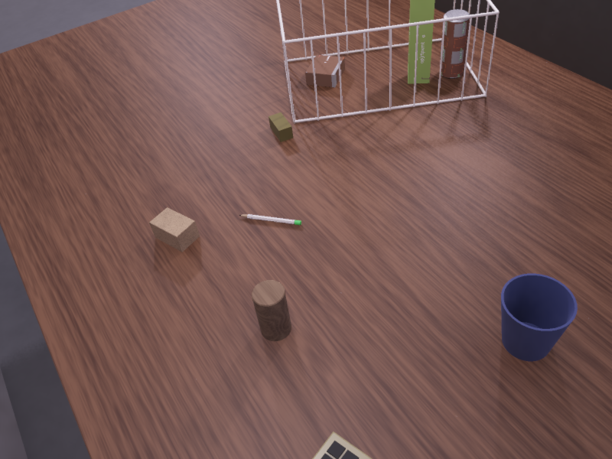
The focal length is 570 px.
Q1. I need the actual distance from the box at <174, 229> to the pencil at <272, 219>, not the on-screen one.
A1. 163 mm

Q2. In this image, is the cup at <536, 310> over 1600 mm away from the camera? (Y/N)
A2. N

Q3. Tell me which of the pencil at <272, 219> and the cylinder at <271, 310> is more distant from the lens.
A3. the pencil

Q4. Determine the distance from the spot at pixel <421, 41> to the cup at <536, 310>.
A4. 639 mm

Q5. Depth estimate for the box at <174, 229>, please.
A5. 933 mm

